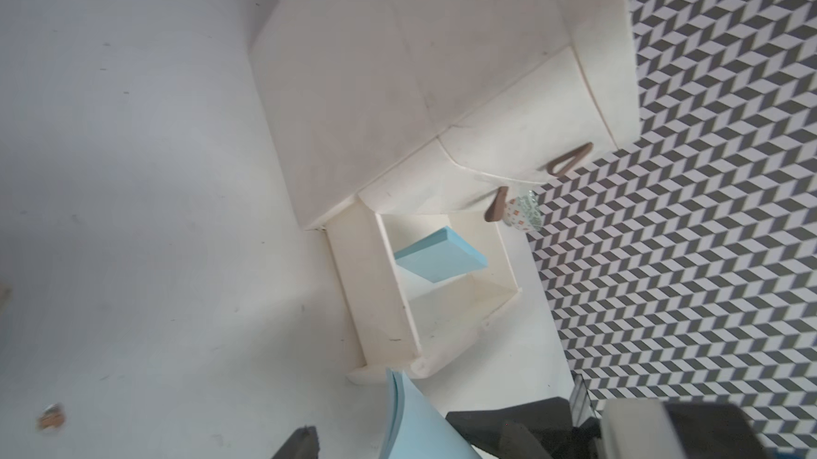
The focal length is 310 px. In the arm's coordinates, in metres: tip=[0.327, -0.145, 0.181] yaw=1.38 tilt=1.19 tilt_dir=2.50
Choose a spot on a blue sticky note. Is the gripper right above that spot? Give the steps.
Blue sticky note: at (440, 256)
Where the gripper would land: (205, 441)
Gap right in the picture ~ 0.166 m
Gap up in the picture ~ 0.164 m
Picture right, in the arm's axes = (cos(yaw), sin(yaw)) = (cos(1.38), sin(1.38)) = (0.190, 0.982)
Picture up, in the arm's axes = (-sin(yaw), cos(yaw)) = (-0.982, 0.190)
Move = gap right * picture right + gap up * picture up = 0.166 * (0.190, 0.982) + 0.164 * (-0.982, 0.190) = (-0.130, 0.194) m
Goal = tip + move = (0.327, -0.145) + (-0.130, 0.194) = (0.197, 0.049) m
Length of the move = sqrt((-0.130)**2 + 0.194**2) = 0.234 m
Lined up (within 0.02 m)? 0.234 >= 0.02, so no
